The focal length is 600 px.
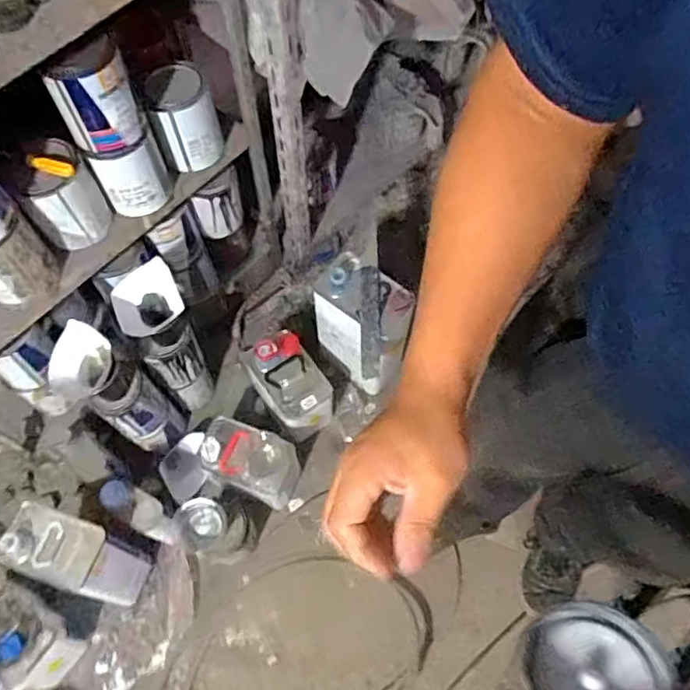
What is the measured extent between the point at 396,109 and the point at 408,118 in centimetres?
4.3

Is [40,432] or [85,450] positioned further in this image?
[40,432]

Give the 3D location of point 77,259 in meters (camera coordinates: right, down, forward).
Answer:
(-0.446, -0.142, 0.985)

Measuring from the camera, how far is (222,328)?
1.410m

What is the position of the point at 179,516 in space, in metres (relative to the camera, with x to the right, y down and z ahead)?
(-0.297, 0.306, 1.045)

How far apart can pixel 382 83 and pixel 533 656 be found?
4.339ft

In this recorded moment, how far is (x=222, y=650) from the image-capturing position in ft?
3.747

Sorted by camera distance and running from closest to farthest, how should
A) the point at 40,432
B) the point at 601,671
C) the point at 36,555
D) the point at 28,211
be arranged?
1. the point at 601,671
2. the point at 28,211
3. the point at 36,555
4. the point at 40,432

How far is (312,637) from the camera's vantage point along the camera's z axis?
1.163 metres

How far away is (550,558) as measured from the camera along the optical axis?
1168mm

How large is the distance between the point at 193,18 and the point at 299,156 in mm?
295

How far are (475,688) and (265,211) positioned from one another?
1.083m

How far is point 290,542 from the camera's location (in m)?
1.230

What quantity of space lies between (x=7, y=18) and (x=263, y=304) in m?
0.865

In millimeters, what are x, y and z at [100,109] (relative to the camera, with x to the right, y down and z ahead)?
(-331, -318, 812)

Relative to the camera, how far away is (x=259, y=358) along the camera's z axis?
1182 millimetres

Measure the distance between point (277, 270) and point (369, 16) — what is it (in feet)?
2.163

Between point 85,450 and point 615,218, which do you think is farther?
point 85,450

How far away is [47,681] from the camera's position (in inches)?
42.68

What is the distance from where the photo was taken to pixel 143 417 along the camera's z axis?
3.679ft

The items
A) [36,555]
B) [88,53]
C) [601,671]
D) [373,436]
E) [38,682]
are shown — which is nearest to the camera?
[373,436]

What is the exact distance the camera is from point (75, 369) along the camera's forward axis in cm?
103.4

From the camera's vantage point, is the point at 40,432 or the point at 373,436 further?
the point at 40,432
